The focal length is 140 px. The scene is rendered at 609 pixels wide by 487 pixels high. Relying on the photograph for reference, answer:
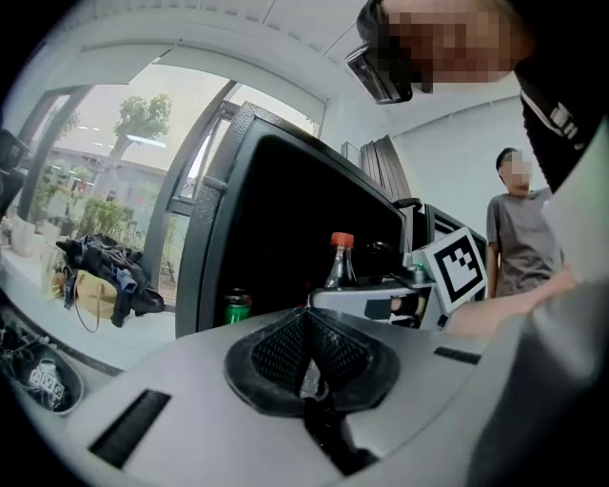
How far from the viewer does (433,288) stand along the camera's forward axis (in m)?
0.099

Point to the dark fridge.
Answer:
(277, 220)

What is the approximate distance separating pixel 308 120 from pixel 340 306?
5.206ft

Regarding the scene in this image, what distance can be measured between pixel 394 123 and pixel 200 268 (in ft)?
8.366

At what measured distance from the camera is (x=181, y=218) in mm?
750

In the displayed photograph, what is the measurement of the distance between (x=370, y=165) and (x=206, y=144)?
116.3 centimetres

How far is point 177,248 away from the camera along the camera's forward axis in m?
0.743

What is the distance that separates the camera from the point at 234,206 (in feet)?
0.394

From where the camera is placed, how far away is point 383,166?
0.771 m

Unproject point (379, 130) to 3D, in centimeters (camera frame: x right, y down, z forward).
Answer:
(90.0, -136.3, 139.5)

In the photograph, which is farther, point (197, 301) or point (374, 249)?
point (374, 249)

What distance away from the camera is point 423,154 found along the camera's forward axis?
1.270 m

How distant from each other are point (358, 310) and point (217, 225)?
0.145 m

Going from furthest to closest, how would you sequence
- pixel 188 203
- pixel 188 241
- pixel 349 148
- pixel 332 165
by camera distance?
1. pixel 349 148
2. pixel 188 203
3. pixel 332 165
4. pixel 188 241

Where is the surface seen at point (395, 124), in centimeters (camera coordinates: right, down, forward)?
(124.3, -163.4, 147.1)

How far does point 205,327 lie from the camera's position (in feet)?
0.342

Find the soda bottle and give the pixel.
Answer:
[340, 263]

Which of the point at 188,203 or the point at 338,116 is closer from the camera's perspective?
the point at 188,203

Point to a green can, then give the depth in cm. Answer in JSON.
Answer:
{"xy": [236, 309], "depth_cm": 22.2}

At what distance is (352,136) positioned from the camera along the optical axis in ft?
3.573
